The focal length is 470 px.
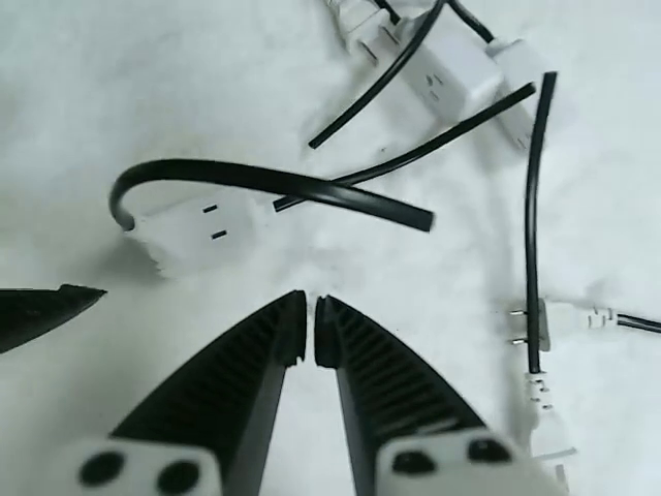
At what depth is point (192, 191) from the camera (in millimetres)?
225

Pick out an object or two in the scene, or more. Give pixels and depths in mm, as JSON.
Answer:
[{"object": "loose plug", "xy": [567, 316], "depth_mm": 215}]

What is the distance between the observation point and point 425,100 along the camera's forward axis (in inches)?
9.08

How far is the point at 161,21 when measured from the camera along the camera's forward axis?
24.0 cm

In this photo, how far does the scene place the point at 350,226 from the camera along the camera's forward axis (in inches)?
8.78

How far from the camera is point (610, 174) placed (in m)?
0.23

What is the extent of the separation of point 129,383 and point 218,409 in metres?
0.14

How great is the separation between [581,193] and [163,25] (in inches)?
8.80

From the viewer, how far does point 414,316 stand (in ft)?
0.71

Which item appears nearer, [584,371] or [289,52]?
[584,371]

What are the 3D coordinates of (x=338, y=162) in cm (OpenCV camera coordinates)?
(0.7, -3.8, 22.8)

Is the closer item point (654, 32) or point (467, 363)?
point (467, 363)

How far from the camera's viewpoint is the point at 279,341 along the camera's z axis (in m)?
0.12

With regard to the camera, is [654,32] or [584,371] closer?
[584,371]

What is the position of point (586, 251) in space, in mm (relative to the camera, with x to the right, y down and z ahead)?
(123, 5, 222)

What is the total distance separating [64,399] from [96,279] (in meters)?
0.06

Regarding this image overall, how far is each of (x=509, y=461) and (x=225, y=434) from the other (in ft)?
0.15

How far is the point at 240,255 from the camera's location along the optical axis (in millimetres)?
221
